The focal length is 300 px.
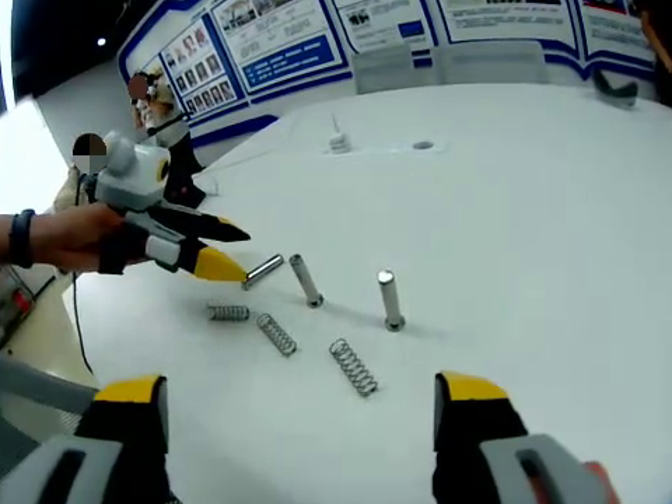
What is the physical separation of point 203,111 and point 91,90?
7.088ft

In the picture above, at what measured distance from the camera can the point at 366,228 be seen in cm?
35.9

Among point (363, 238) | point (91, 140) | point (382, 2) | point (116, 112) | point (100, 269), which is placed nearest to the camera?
point (91, 140)

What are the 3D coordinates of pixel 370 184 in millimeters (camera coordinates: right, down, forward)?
(54, -104, 444)

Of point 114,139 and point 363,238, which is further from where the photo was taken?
point 363,238

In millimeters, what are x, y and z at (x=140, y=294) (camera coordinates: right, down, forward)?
(-306, 72, 389)

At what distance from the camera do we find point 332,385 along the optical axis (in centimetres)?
21.2

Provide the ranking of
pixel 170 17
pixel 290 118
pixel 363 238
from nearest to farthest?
pixel 363 238 → pixel 290 118 → pixel 170 17

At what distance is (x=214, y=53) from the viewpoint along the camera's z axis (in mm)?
2378

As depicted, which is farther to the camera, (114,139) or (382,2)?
(382,2)

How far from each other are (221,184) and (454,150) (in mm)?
532

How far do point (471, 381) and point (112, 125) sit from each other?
16.375 feet

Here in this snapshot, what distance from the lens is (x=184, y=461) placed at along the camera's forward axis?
0.17 metres

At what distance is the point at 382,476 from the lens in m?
0.15

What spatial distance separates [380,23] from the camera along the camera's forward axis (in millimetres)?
1651

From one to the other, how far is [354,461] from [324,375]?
0.08 m

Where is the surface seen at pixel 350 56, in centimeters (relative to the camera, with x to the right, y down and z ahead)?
(15.8, -153.1, 195.5)

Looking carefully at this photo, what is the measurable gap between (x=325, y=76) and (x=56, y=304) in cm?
370.9

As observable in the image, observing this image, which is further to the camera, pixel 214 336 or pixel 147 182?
pixel 214 336

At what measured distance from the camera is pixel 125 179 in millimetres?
218

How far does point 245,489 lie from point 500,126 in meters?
0.67

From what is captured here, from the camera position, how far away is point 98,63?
106.78 inches

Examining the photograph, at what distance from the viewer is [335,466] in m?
0.16
